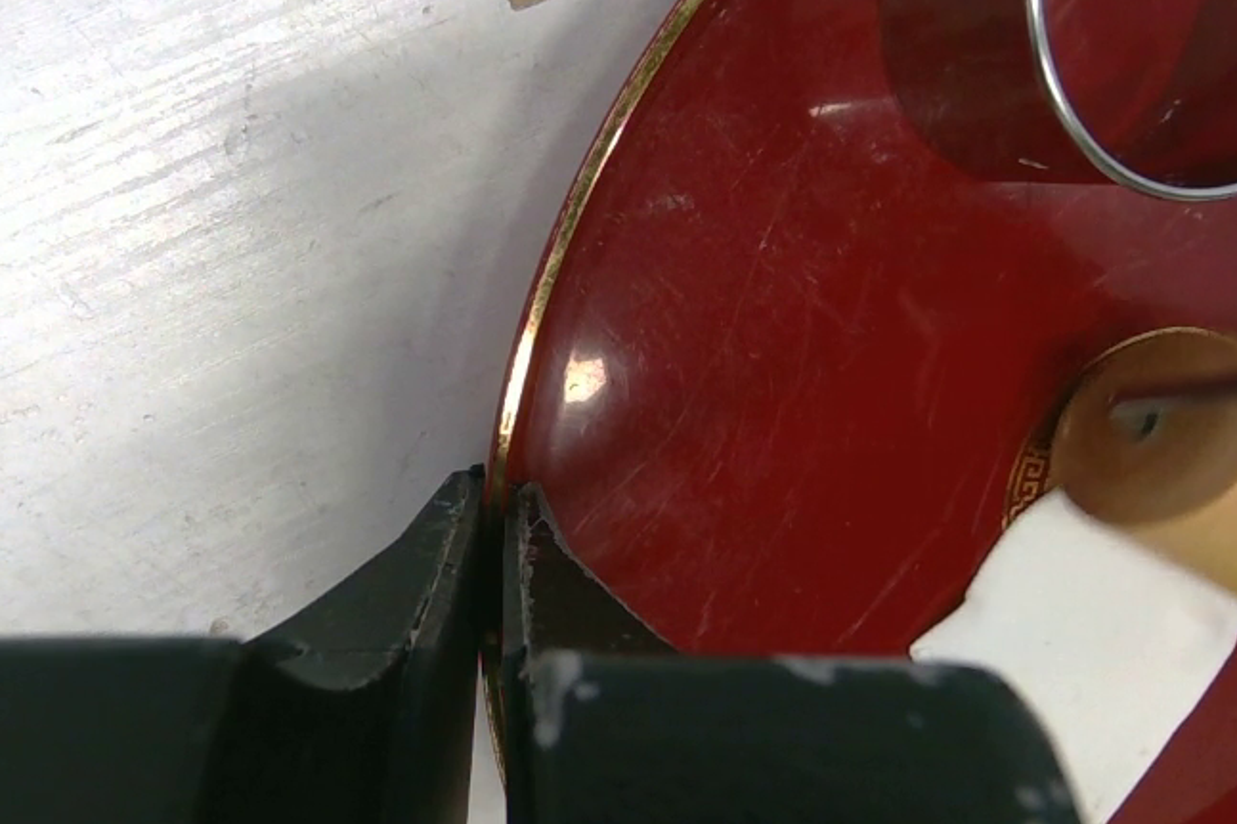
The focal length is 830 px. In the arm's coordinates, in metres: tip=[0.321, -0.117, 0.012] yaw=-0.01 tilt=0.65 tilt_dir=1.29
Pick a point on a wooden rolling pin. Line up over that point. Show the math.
Wooden rolling pin: pixel (1211, 478)
Spot straight below the gripper: (493, 494)
Offset right in the picture ≈ 0.134 m
Offset up in the picture ≈ 0.002 m
Picture right, in the arm's axes = (cos(yaw), sin(yaw)) = (cos(-0.01), sin(-0.01)) = (1.000, -0.010)
Picture up, in the arm's axes = (-sin(yaw), cos(yaw)) = (0.010, 1.000)
Move = offset right · picture right + offset up · picture up = 0.134 · (1.000, -0.010) + 0.002 · (0.010, 1.000) = (0.134, 0.001) m
Target = tip + move = (0.321, -0.117) + (0.134, 0.001) = (0.455, -0.116) m
Length of the move = √(0.134² + 0.001²) = 0.134 m
Lined up to begin with (within 0.02 m)? 0.134 ≥ 0.02, so no
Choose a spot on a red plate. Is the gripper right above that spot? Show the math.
Red plate: pixel (823, 310)
Spot straight below the gripper: (493, 494)
Offset right in the picture ≈ 0.063 m
Offset up in the picture ≈ 0.033 m
Picture right, in the arm's axes = (cos(yaw), sin(yaw)) = (cos(-0.01), sin(-0.01)) = (1.000, -0.010)
Picture up, in the arm's axes = (-sin(yaw), cos(yaw)) = (0.010, 1.000)
Move = offset right · picture right + offset up · picture up = 0.063 · (1.000, -0.010) + 0.033 · (0.010, 1.000) = (0.063, 0.032) m
Target = tip + move = (0.321, -0.117) + (0.063, 0.032) = (0.384, -0.085) m
Length of the move = √(0.063² + 0.032²) = 0.071 m
Lined up (within 0.02 m)? 0.071 ≥ 0.02, so no
